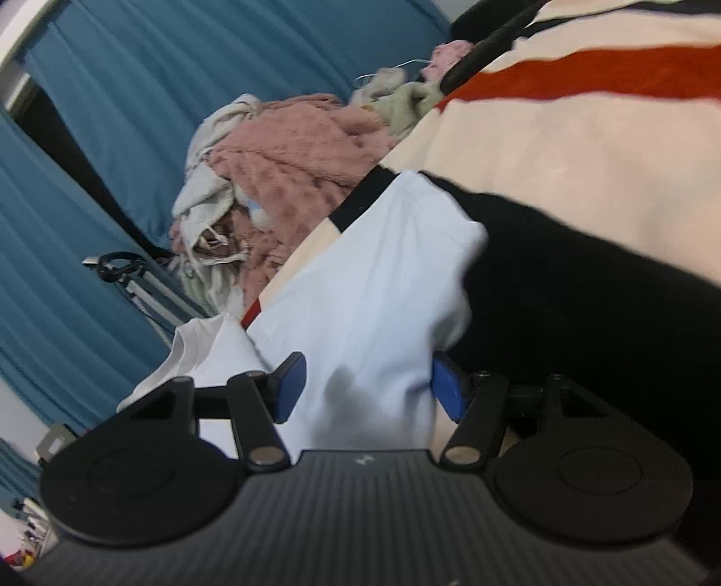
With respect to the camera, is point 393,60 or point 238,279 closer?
point 238,279

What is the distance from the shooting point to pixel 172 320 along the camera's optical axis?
3.700 ft

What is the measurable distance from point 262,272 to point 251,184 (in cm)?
26.9

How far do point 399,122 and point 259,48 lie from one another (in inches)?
34.23

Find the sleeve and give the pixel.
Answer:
[383,280]

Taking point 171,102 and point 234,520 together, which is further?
point 171,102

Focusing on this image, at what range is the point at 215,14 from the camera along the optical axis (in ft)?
3.518

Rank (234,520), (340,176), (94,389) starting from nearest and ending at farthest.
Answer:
1. (234,520)
2. (340,176)
3. (94,389)

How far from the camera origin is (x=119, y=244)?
4.007 ft

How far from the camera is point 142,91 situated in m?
1.072

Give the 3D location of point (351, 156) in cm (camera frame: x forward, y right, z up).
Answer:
(86.9, -4.1, 33.6)

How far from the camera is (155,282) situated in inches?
46.25

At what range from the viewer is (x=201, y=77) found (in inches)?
45.61

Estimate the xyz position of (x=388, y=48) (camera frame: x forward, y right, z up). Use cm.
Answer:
(135.7, 11.0, 113.4)

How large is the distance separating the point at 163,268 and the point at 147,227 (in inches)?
7.98

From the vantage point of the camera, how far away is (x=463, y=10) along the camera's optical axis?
3.987 feet

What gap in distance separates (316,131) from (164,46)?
1020 millimetres

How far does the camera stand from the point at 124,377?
52.22 inches
